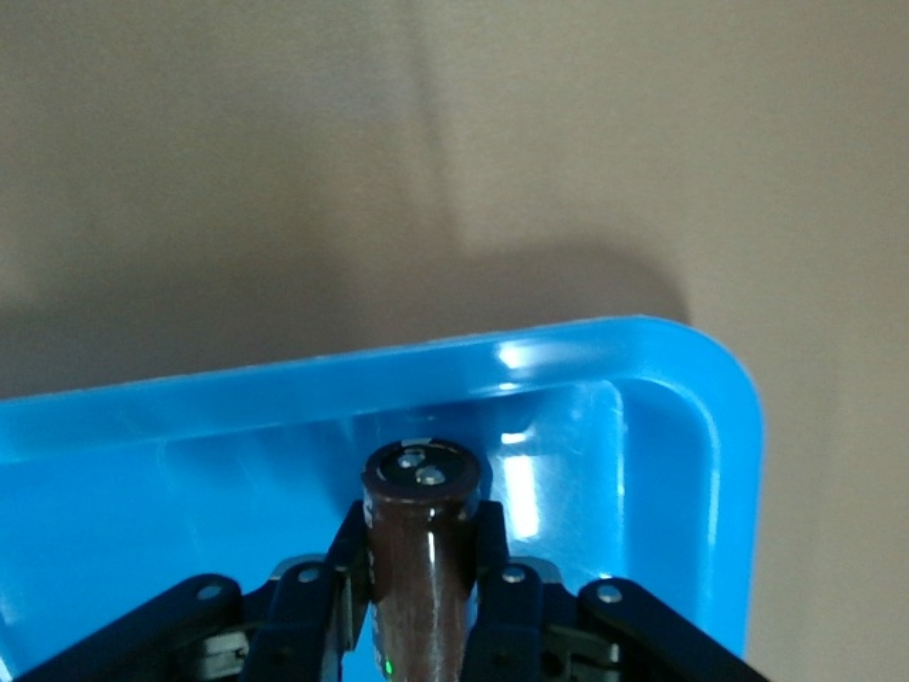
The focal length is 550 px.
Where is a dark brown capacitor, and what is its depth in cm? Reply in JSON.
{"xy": [421, 483], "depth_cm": 12.8}
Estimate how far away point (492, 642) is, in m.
0.090
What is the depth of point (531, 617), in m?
0.102
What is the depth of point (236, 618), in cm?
11.0
